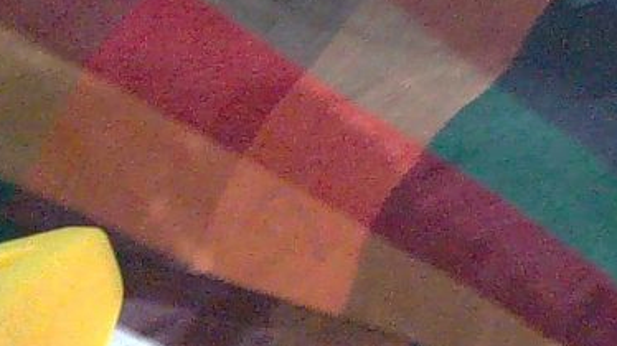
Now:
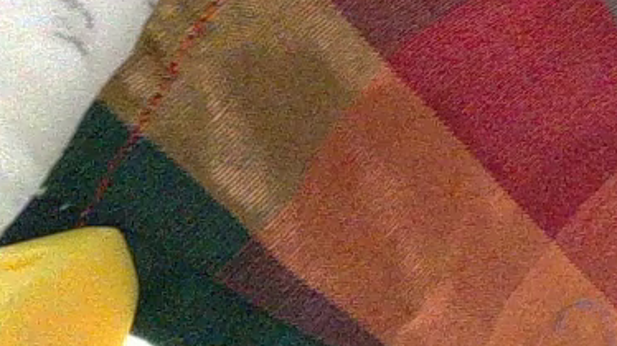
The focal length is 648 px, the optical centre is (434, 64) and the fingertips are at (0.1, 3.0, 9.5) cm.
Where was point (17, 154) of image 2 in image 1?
out of view
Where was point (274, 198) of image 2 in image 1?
[27, 162]
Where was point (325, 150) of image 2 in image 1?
[56, 128]
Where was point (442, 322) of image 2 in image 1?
[170, 218]
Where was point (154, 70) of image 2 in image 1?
out of view
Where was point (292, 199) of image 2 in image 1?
[44, 159]
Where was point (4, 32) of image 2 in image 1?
out of view
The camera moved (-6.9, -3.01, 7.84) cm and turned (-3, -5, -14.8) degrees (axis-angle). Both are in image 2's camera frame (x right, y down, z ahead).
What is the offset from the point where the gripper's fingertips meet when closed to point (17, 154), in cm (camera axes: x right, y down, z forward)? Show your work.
Match in image 1: out of view, so can't triangulate
Estimated depth ≈ 9.0 cm
Right of the camera = (x - centre x) * depth / focal length = (17 - 434) * 9.0 / 648 = -5.8 cm
Down from the camera = (y - centre y) * depth / focal length = (154 - 64) * 9.0 / 648 = 1.2 cm
Offset = (right, down, depth) - fingertips = (-5.8, 1.2, 9.0) - (0.1, 3.0, 9.5) = (-5.9, -1.8, -0.5) cm
Is that point where the fingertips would close? no
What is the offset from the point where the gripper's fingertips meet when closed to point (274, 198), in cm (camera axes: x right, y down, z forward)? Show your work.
Match in image 1: (27, 162)
Lens distortion: small
Without the rotation = (27, 162) rotated by (3, 5, 14.8) degrees = (96, 30)
Disparity in x = 96 - 274 = -178 px
Pixels from centre = 96 - 434 = -338 px
Depth = (focal length * move right - pixels from centre * move ahead) / disparity = (648 * (-6.9) - (-338) * 7.84) / (-178) = (-4471.2 - (-2649.92)) / (-178) = -1821.28 / (-178) = 10.2 cm
Right of the camera = (x - centre x) * depth / focal length = (274 - 434) * 10.2 / 648 = -2.5 cm
Down from the camera = (y - centre y) * depth / focal length = (198 - 64) * 10.2 / 648 = 2.1 cm
Offset = (right, down, depth) - fingertips = (-2.5, 2.1, 10.2) - (0.1, 3.0, 9.5) = (-2.6, -0.9, 0.7) cm
Is that point where the fingertips would close? maybe
